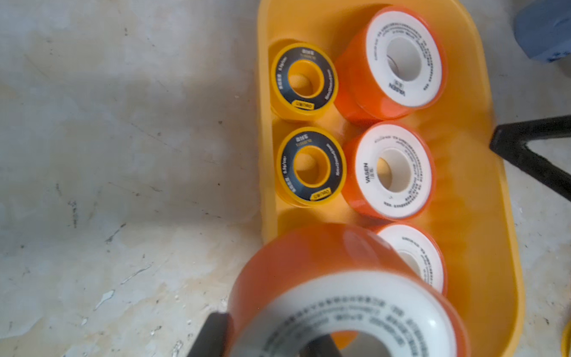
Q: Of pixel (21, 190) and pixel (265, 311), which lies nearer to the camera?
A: pixel (265, 311)
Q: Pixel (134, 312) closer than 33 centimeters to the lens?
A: yes
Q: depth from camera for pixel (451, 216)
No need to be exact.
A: around 23 centimeters
